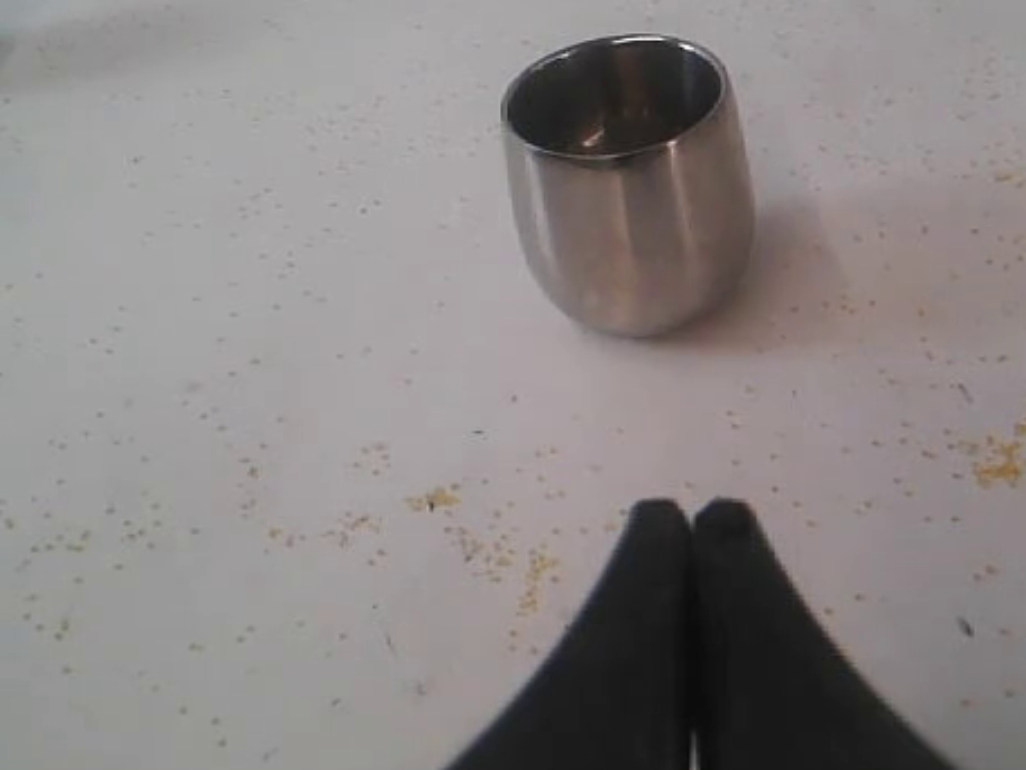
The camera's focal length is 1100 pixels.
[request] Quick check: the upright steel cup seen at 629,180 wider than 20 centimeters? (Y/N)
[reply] N
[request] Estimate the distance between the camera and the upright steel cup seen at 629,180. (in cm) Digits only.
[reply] 30.4
